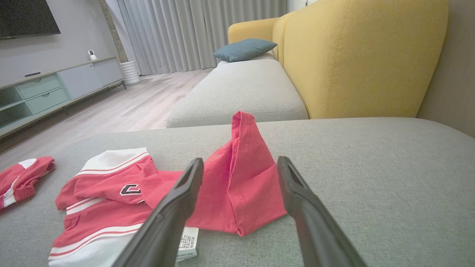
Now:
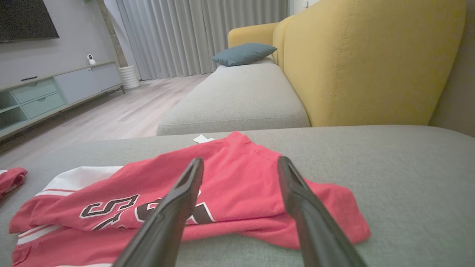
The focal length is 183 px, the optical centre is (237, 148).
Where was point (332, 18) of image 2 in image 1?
[329, 20]
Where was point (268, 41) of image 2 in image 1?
[268, 37]
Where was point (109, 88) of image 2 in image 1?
[111, 84]
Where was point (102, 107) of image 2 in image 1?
[104, 103]
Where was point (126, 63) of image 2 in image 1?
[126, 59]
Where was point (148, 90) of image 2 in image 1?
[149, 85]
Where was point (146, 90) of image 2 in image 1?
[147, 85]
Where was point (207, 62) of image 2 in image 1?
[207, 57]
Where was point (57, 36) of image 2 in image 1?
[58, 32]
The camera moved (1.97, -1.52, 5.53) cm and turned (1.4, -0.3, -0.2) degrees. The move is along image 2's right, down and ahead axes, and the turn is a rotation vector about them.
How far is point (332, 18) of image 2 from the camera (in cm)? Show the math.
Same point in image 1: (329, 20)
Lens distortion: small
With the camera's turn undone = (329, 20) rotated by (-1.4, 0.3, 0.2) degrees = (329, 27)
Shift in y = 27 - 18 = 9 px, too small to triangulate
Estimated depth ≈ 45.8 cm
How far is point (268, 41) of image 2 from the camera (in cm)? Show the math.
Same point in image 1: (268, 37)
Lens distortion: small
With the camera's turn undone = (268, 37) rotated by (-1.4, 0.3, 0.2) degrees = (269, 43)
Shift in y = 43 - 41 = 2 px, too small to triangulate
Estimated depth ≈ 248.0 cm
